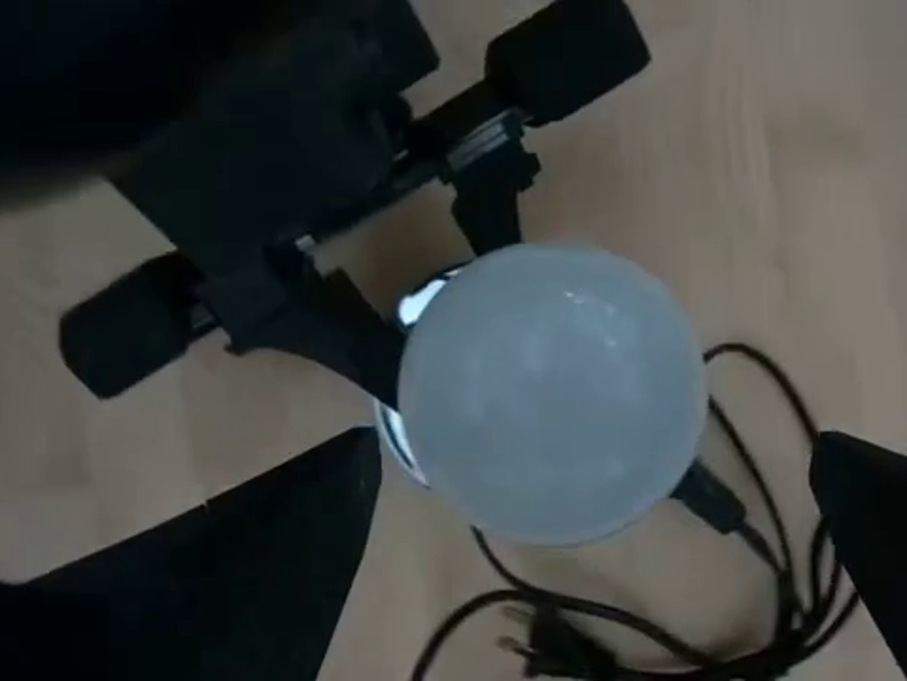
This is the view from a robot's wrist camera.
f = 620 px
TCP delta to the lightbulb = left: 0.8 cm / up: 0.4 cm / forward: 2.2 cm
